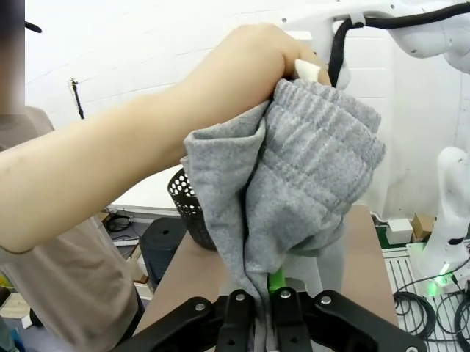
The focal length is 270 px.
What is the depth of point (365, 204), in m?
1.786
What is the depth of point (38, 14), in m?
1.480
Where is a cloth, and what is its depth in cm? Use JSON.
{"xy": [74, 279], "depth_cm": 45.9}
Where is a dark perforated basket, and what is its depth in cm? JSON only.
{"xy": [183, 202], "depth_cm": 63.4}
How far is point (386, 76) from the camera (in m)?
1.332
